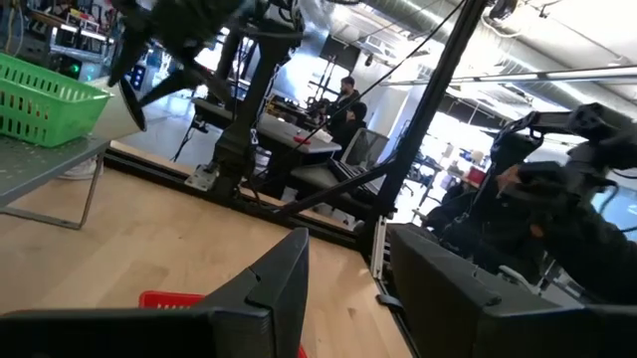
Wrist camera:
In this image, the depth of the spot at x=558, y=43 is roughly 3.9m.
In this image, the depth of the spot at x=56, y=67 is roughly 3.9m.
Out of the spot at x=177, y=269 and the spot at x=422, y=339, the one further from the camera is the spot at x=177, y=269.
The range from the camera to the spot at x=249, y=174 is 0.7m.
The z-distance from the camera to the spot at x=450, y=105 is 5.0m.
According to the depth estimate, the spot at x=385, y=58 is 4.9m from the camera.
